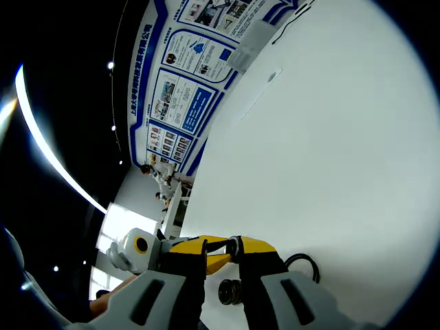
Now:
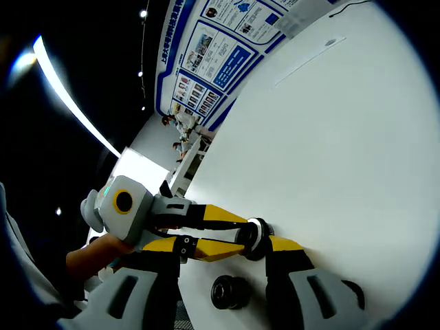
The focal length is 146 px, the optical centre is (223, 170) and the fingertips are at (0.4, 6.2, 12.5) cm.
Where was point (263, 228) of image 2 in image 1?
[239, 241]
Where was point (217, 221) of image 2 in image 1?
[209, 243]
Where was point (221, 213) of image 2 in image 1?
[211, 238]
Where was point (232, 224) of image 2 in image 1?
[219, 243]
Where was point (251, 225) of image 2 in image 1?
[232, 241]
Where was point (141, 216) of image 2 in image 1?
[154, 254]
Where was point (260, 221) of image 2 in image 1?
[238, 237]
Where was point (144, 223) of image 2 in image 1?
[157, 260]
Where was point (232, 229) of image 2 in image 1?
[221, 248]
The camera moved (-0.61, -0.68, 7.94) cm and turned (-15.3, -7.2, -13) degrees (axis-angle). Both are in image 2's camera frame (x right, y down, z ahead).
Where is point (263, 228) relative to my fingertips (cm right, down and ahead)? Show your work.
In image 1: (239, 241)
Lens distortion: too large to triangulate
Depth ≈ 12.4 cm
Right of the camera ≈ 3.7 cm
Down from the camera ≈ 5.4 cm
From the fingertips = (right, down, depth) − fingertips = (3.7, 5.4, 12.4) − (0.4, 6.2, 12.5) = (3.3, -0.8, -0.1) cm
Would closing now pinch that exact spot? maybe
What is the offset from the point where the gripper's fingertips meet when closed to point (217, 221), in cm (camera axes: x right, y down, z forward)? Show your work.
In image 1: (209, 243)
Lens distortion: too large to triangulate
Depth ≈ 14.2 cm
Right of the camera = (x − centre x) × depth / focal length = (217 − 223) × 14.2 / 146 = -0.6 cm
Down from the camera = (y − centre y) × depth / focal length = (221 − 170) × 14.2 / 146 = 5.0 cm
From the fingertips = (right, down, depth) − fingertips = (-0.6, 5.0, 14.2) − (0.4, 6.2, 12.5) = (-1.0, -1.2, 1.7) cm
Would closing now pinch that exact spot? no
